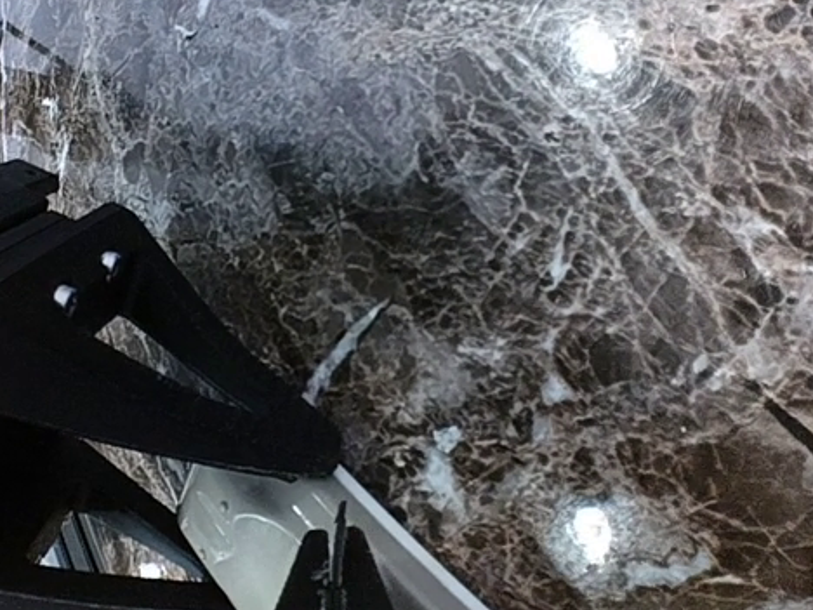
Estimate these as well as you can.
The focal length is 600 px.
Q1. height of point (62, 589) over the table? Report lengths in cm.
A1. about 5.2 cm

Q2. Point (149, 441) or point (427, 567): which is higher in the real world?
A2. point (149, 441)

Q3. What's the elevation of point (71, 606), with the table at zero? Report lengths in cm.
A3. about 5.1 cm

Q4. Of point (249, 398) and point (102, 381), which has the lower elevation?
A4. point (249, 398)

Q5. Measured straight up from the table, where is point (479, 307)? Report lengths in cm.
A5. about 0.0 cm

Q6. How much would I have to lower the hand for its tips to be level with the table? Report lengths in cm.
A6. about 2.6 cm

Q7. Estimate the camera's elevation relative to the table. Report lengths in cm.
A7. about 9.8 cm

